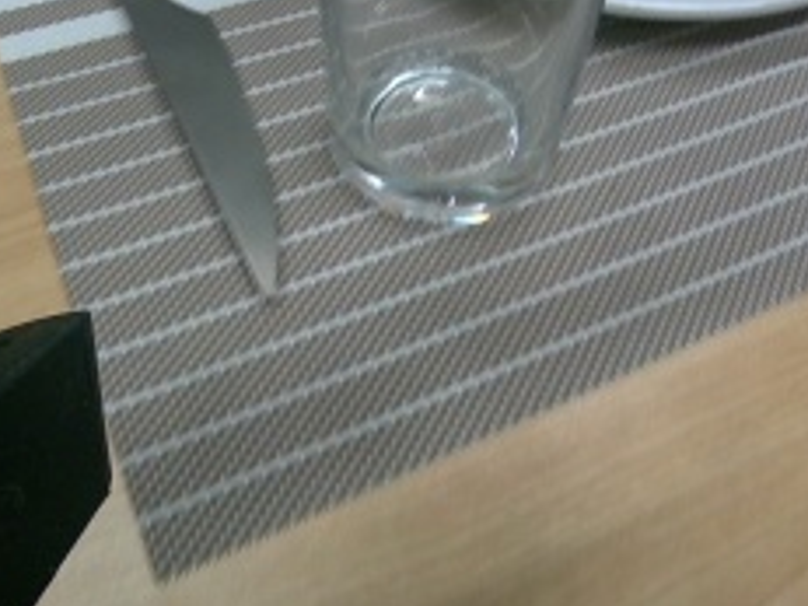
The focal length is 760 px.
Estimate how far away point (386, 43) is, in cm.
14.9
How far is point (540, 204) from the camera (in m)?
0.189
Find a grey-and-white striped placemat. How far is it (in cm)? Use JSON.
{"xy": [785, 141], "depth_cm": 20.4}
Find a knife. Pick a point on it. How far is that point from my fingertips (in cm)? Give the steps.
Where the fingertips would meet: pixel (470, 369), depth ≈ 11.4 cm
Knife: pixel (187, 54), depth ≈ 20.8 cm
Forward = object depth - fingertip depth = 20.8 - 11.4 = 9.4 cm
Right of the fingertips ≈ -7.0 cm
Down from the fingertips ≈ -8.0 cm
Distance = √(forward² + right² + down²) = √(9.4² + (-7.0)² + (-8.0)²) = 14.2 cm
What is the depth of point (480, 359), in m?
0.166
